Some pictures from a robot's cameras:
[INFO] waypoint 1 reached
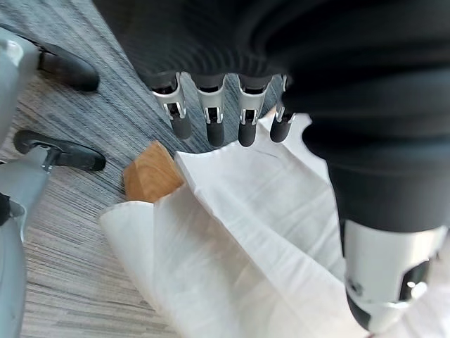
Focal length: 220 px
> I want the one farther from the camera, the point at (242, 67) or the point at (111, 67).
the point at (111, 67)
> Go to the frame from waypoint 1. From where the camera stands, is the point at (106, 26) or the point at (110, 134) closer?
the point at (106, 26)
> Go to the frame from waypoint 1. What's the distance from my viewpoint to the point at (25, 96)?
0.474 metres
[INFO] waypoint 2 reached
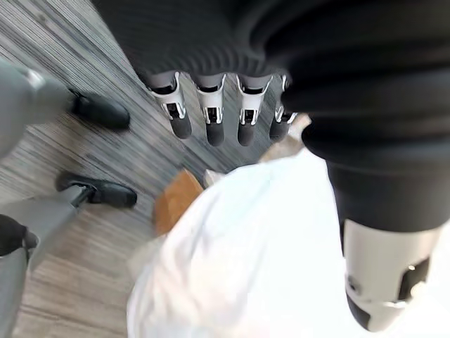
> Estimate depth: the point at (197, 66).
0.076 metres
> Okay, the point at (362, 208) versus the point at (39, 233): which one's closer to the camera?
the point at (362, 208)
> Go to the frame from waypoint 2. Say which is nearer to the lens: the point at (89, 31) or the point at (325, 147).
the point at (325, 147)
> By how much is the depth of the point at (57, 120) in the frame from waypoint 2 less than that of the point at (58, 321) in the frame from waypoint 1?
0.249 metres
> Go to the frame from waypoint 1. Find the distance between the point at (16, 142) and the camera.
0.490 metres
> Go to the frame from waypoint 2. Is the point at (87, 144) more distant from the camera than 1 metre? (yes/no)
no
